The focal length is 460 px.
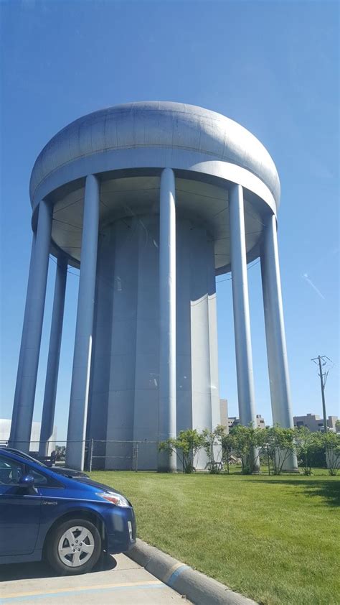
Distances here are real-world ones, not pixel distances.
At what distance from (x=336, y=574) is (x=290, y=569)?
1.56 ft

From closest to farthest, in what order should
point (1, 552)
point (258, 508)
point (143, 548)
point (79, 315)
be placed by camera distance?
point (1, 552) → point (143, 548) → point (258, 508) → point (79, 315)

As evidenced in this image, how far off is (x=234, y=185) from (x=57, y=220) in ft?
44.5

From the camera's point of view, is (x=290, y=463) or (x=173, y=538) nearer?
(x=173, y=538)

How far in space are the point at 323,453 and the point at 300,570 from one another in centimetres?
3656

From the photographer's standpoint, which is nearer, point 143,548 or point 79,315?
point 143,548

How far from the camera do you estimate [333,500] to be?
35.1 feet

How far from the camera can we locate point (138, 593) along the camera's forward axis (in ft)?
16.2

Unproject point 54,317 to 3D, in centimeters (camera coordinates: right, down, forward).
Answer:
(-892, 114, 3550)

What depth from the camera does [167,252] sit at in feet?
86.8

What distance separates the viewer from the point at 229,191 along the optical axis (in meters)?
29.6

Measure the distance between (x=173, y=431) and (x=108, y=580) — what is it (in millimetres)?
18803

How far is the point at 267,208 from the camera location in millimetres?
31812

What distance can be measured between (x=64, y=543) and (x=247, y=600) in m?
2.49

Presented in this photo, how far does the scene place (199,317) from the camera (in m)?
31.7

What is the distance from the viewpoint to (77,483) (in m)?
6.12

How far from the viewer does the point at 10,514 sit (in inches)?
217

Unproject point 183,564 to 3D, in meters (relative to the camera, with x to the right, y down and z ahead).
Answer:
(0.16, 3.11, 5.46)

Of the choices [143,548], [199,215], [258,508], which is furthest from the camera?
[199,215]

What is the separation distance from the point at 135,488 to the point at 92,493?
7.69 m

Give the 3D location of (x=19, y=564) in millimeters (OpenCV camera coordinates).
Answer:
(-1985, 3438, 6027)

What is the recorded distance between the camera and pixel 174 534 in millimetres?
6961

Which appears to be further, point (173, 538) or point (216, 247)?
point (216, 247)
